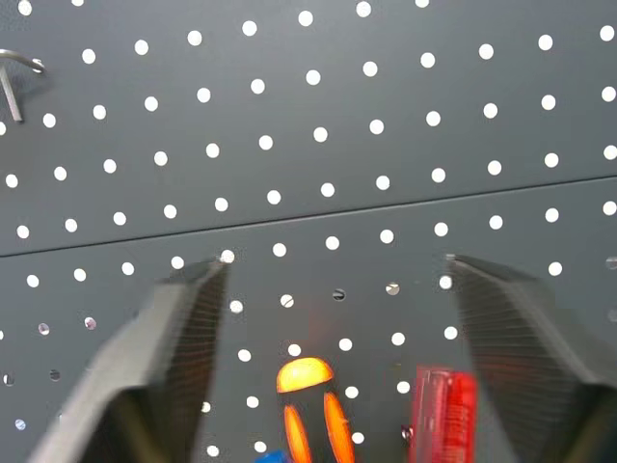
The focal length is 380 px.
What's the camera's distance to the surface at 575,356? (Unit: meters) 0.061 meters.
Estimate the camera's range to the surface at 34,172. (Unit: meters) 0.180 meters.
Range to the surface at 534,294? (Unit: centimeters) 7.3 centimeters.
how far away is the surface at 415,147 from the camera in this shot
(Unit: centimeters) 16.4 centimeters.
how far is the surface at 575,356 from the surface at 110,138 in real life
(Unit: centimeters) 18.7 centimeters.
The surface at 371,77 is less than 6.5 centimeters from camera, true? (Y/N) N.
